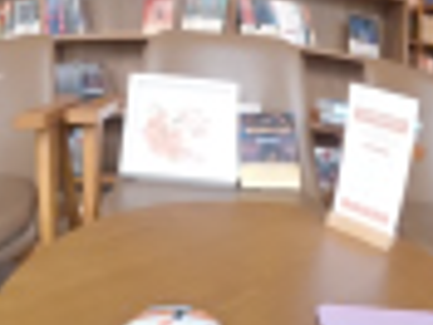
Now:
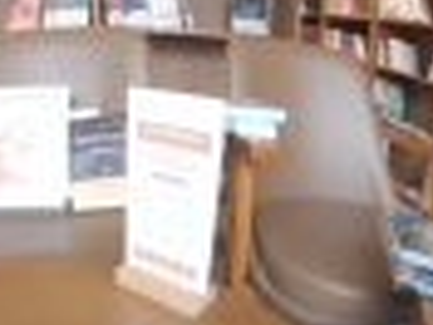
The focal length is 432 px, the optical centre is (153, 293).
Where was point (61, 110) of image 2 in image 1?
[231, 103]
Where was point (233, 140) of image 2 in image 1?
hidden
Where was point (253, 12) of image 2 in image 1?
[367, 36]
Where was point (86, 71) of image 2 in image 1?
[249, 72]
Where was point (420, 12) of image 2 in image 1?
out of view
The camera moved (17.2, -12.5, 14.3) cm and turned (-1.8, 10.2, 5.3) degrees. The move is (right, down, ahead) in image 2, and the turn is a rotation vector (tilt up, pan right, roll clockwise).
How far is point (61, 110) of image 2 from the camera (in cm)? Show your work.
Same point in image 1: (231, 103)
Lens distortion: too large to triangulate
Depth by eye: about 86.1 cm
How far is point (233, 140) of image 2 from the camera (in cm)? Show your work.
Same point in image 1: hidden, so can't triangulate
Depth by eye: about 68.7 cm
